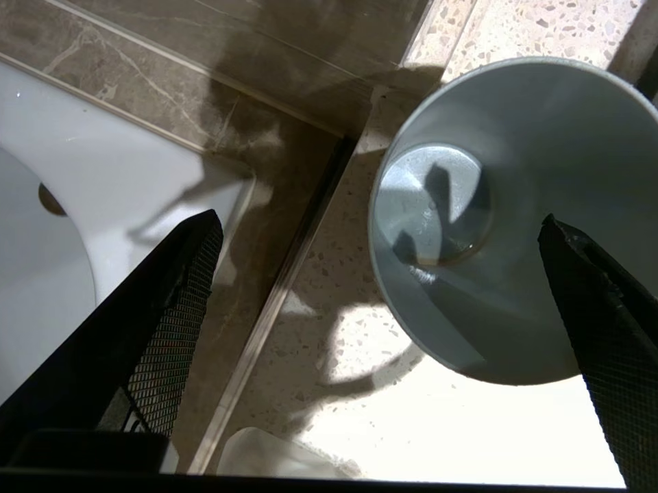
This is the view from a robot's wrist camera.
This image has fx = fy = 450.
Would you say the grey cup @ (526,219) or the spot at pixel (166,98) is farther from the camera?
The spot at pixel (166,98) is the more distant one.

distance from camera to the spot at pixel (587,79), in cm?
About 10.5cm.

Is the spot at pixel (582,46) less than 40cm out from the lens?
Yes

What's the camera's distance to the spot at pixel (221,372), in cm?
49.9cm from the camera.

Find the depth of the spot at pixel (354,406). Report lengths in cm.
Close to 22.6cm.

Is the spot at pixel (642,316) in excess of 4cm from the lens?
Yes

